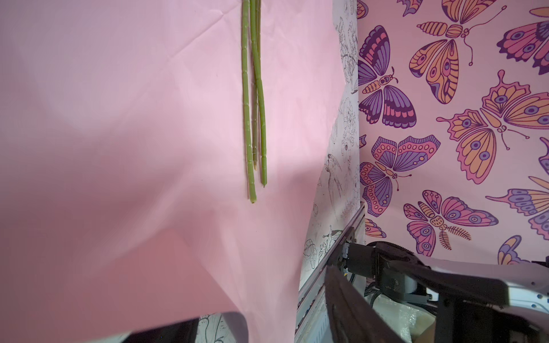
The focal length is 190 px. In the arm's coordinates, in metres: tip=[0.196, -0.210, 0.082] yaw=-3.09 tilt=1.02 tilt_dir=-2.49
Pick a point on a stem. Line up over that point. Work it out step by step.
Stem: pixel (244, 16)
Spot straight below the gripper: (179, 247)
Offset right in the image ≈ 0.060 m
Offset up in the image ≈ 0.194 m
Image right, in the arm's axes = (cos(yaw), sin(yaw)) = (cos(-3.09), sin(-3.09)) = (-0.999, -0.052)
Image up, in the arm's axes = (-sin(yaw), cos(yaw)) = (0.052, -0.999)
Move = offset right * image right + offset up * image up = 0.060 * (-0.999, -0.052) + 0.194 * (0.052, -0.999) = (-0.050, -0.197) m
New position = tip + move = (0.196, -0.210) + (-0.050, -0.197) = (0.146, -0.407) m
Length of the move = sqrt((-0.050)^2 + (-0.197)^2) = 0.203 m
Already lined up (within 0.02 m)? 0.203 >= 0.02, so no
